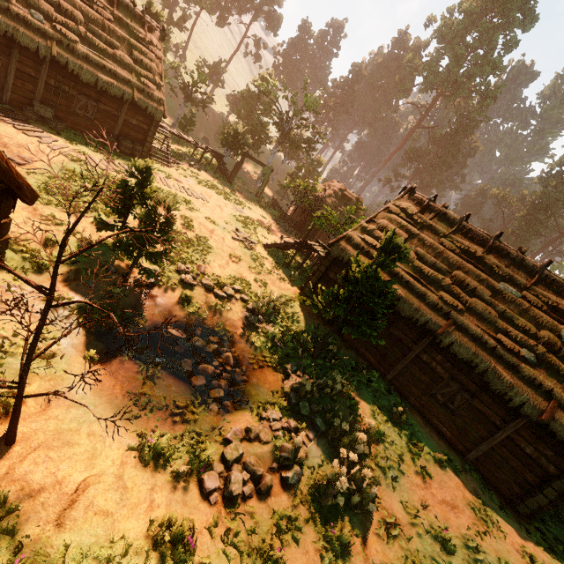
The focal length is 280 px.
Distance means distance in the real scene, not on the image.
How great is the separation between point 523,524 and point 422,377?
532 centimetres

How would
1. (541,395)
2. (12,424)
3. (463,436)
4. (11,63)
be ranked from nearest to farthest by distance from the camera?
1. (12,424)
2. (541,395)
3. (463,436)
4. (11,63)

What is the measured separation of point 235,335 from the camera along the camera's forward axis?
1188 cm

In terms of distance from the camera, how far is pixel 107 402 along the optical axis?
22.3ft

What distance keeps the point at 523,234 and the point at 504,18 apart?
37.6 metres

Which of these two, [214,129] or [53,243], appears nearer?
[53,243]

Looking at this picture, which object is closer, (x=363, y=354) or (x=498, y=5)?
(x=363, y=354)

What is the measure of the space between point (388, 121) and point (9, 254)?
77.5 metres

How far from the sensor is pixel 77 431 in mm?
5781

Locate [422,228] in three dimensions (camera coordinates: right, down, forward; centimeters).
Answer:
(725, -275, 1455)

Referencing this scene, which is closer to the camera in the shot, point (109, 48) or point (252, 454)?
point (252, 454)

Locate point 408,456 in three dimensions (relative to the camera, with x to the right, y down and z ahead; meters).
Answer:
(4.47, 6.16, 9.98)

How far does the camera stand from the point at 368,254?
13.6 meters

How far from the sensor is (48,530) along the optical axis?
458 cm

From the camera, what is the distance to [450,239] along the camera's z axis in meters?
13.9

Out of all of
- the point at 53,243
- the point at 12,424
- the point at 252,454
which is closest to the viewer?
the point at 12,424

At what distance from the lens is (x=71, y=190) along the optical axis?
39.4 feet

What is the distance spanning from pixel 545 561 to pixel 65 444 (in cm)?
1313

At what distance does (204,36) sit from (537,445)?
106 metres

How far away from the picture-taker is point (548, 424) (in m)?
9.87

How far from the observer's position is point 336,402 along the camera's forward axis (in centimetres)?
1105

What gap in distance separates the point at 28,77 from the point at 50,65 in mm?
1258

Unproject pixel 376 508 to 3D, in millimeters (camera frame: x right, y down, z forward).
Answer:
(2693, 6450, 8016)
